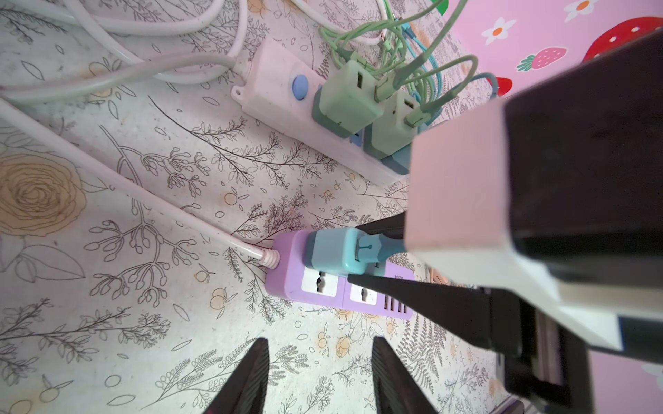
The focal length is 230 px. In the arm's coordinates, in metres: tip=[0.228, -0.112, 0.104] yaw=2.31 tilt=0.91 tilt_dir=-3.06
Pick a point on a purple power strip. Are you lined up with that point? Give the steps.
Purple power strip: pixel (284, 278)
Going straight down, the gripper lands at: (245, 312)
Error right in the image: about 0.017 m
Error up in the image: about 0.023 m
Image right, in the arm's axes = (cos(yaw), sin(yaw)) = (cos(2.31), sin(2.31)) = (-0.674, 0.739)
Image up, in the arm's axes = (-sin(yaw), cos(yaw)) = (-0.739, -0.674)
Move = error right * image right + error up * image up = 0.017 * (-0.674, 0.739) + 0.023 * (-0.739, -0.674) = (-0.028, -0.003) m
Goal = tip + move = (0.228, -0.112) + (-0.028, -0.003) = (0.200, -0.115) m
Length of the move = sqrt((-0.028)^2 + (-0.003)^2) = 0.028 m
Lined up (within 0.02 m)? 0.028 >= 0.02, so no
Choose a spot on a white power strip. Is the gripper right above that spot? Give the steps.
White power strip: pixel (266, 98)
Going straight down, the gripper lands at: (245, 312)
Error right in the image: about -0.005 m, after correcting for the viewing angle (in raw pixels, the point is right of the landing spot)
Error up in the image: about 0.143 m
Image right, in the arm's axes = (cos(yaw), sin(yaw)) = (cos(2.31), sin(2.31)) = (-0.674, 0.739)
Image up, in the arm's axes = (-sin(yaw), cos(yaw)) = (-0.739, -0.674)
Move = error right * image right + error up * image up = -0.005 * (-0.674, 0.739) + 0.143 * (-0.739, -0.674) = (-0.102, -0.100) m
Goal = tip + move = (0.228, -0.112) + (-0.102, -0.100) = (0.126, -0.212) m
Length of the move = sqrt((-0.102)^2 + (-0.100)^2) = 0.143 m
Lined up (within 0.02 m)? 0.143 >= 0.02, so no
